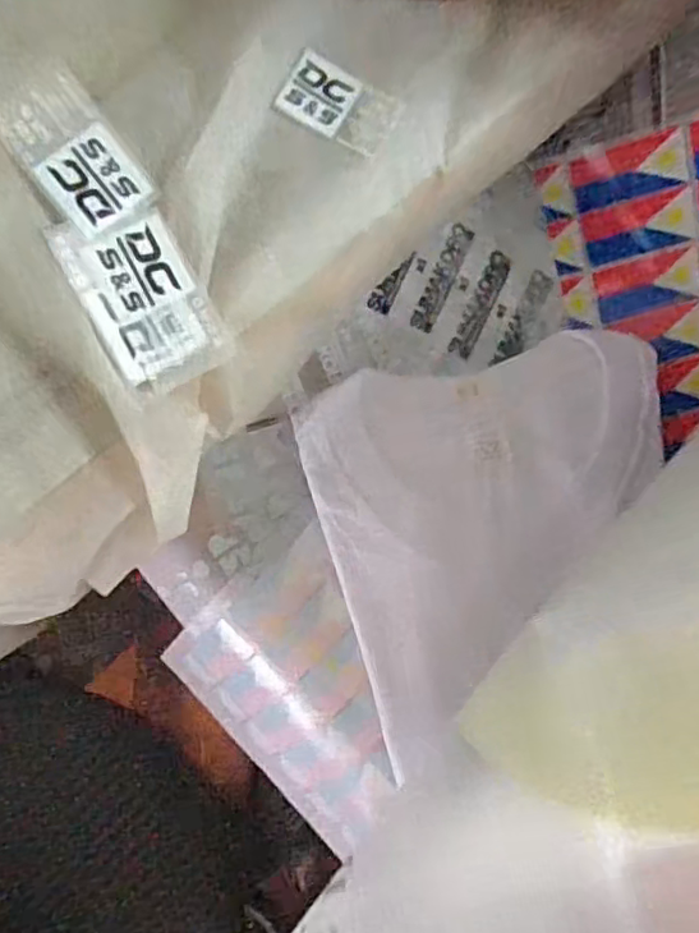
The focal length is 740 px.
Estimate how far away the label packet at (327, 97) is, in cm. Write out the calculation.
Opposite edges: (286, 77), (387, 136)
Actual span ≈ 5.1 cm
Apparent span = √((387 − 286)² + (136 − 77)²) = 117 px
Depth = focal length × actual span / apparent span = 740 × 5.1 / 117 = 32.3 cm
